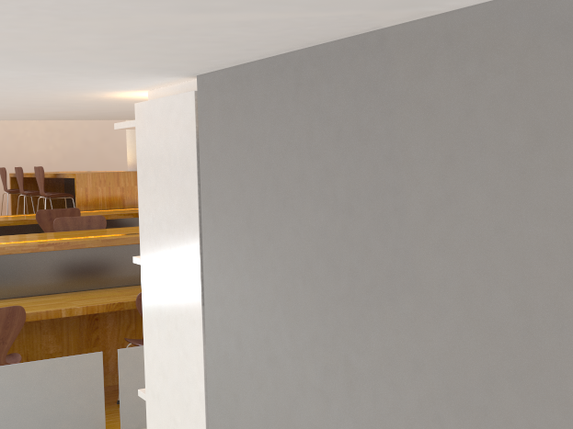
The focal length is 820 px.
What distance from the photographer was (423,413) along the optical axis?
41.5 inches

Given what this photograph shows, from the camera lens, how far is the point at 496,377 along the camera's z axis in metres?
0.94

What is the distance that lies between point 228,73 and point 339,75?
36cm

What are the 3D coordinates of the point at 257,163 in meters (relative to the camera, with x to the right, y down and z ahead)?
(-0.05, -0.09, 1.39)

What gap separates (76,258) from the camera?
16.3ft

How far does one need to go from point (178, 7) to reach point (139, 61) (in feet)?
1.54

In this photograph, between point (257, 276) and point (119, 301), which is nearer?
point (257, 276)

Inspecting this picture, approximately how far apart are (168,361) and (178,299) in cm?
17

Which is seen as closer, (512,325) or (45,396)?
(512,325)

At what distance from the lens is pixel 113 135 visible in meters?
12.0

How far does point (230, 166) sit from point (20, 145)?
34.6ft

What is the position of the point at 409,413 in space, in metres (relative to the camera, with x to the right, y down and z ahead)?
(0.16, 0.26, 1.08)

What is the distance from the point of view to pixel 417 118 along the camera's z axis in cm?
103

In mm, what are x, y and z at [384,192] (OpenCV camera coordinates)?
(131, -30, 1095)

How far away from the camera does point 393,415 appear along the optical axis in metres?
1.11

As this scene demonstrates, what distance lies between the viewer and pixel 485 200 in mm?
935

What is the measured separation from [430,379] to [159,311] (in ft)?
3.06

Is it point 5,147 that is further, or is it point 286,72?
point 5,147

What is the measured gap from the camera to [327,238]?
1221 mm

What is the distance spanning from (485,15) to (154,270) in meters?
1.13

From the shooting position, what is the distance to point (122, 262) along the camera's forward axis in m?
5.11

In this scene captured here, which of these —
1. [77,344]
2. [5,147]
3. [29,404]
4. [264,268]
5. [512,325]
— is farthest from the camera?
[5,147]

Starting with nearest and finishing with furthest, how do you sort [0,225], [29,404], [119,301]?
[29,404]
[119,301]
[0,225]
